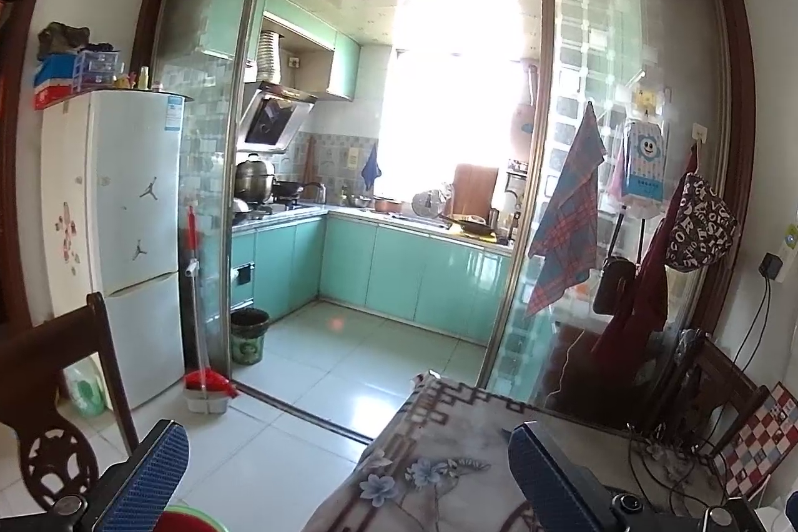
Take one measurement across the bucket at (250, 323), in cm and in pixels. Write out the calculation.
Actual size ≈ 33.8 cm
Edges: (248, 364), (250, 307)
Size in pixels = sqrt((250 - 248)^2 + (364 - 307)^2) = 57 px
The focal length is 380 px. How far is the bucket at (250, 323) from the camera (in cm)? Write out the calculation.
Depth = focal length * actual size / size in pixels = 380 * 33.8 / 57 = 225.3 cm
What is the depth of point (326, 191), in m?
3.339
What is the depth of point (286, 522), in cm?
119.9
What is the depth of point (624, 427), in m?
1.086
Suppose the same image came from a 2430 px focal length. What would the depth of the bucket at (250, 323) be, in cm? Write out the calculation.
Depth = focal length * actual size / size in pixels = 2430 * 33.8 / 57 = 1440.9 cm
